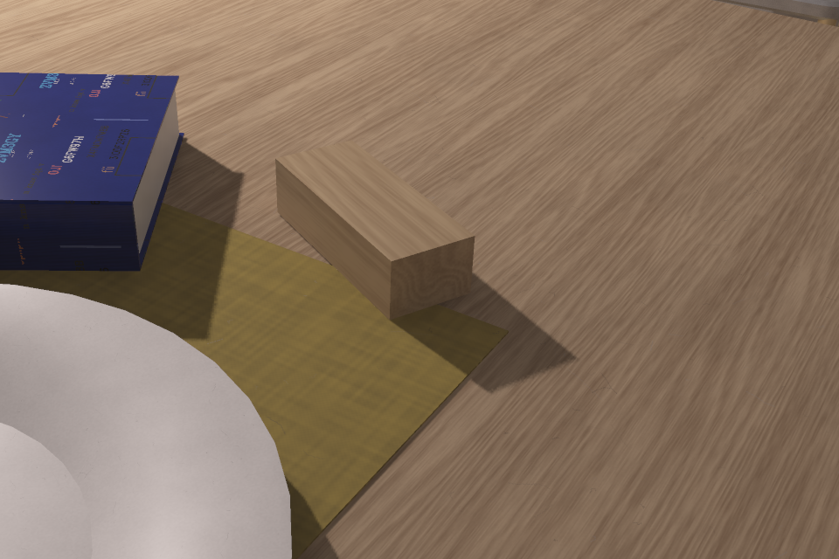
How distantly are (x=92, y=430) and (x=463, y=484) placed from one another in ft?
0.36

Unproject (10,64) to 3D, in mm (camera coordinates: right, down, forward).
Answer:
(-215, -113, 561)

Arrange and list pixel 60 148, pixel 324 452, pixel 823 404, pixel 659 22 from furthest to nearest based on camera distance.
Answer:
pixel 659 22 > pixel 60 148 > pixel 823 404 > pixel 324 452

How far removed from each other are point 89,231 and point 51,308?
0.05m

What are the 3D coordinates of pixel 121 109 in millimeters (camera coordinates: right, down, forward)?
(-125, -71, 448)

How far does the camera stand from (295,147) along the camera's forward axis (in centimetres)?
49.2

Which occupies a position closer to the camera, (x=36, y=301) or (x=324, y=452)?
(x=324, y=452)

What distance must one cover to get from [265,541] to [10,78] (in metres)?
0.29

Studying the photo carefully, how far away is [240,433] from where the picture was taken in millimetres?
304

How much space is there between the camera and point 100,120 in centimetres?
43.8

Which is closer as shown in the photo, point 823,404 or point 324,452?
point 324,452

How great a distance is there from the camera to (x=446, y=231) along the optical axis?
1.257ft

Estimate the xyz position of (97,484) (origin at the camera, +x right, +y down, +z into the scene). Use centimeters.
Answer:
(-9.0, 5.7, 29.8)

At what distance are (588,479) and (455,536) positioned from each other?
0.05 metres

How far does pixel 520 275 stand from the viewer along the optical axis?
408 mm

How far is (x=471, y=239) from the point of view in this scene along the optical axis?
1.252 feet

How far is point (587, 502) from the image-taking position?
30.8 cm

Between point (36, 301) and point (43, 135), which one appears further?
point (43, 135)

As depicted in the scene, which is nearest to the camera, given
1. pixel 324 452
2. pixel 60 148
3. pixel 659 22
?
pixel 324 452

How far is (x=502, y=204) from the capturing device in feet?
1.49

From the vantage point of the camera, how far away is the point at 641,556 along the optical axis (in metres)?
0.29

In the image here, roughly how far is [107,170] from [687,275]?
22.4cm

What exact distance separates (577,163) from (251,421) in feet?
0.78
